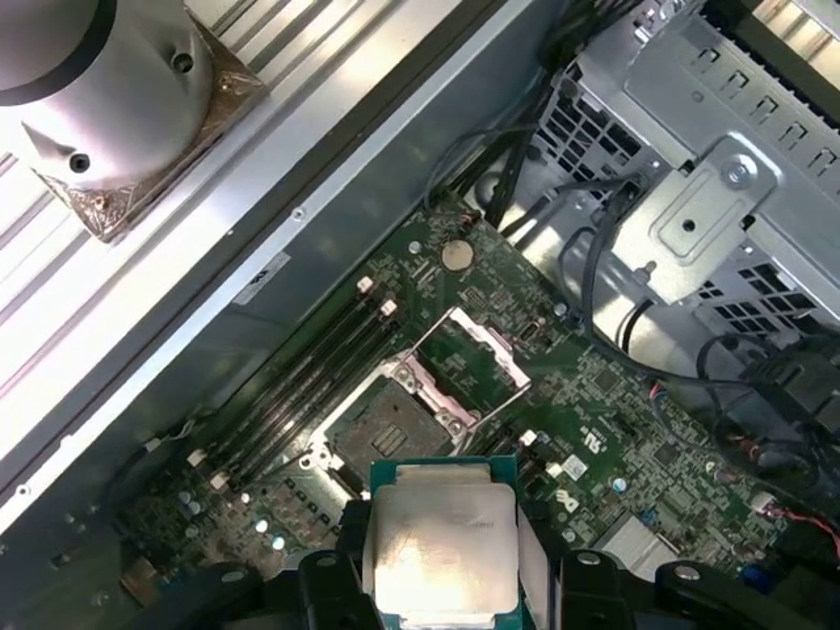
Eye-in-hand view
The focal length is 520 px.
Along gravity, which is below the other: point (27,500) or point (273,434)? Point (273,434) is lower.
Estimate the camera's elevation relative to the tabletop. It's 34.8 cm up.
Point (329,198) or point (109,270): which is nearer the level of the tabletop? It's point (109,270).
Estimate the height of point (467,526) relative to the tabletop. Its height is 18.9 cm.
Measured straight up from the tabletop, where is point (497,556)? Its height is 18.9 cm.
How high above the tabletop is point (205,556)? Its height is 1.9 cm.
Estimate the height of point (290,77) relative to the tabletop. Its height is 0.0 cm.
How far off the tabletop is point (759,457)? It's 1.9 cm up.
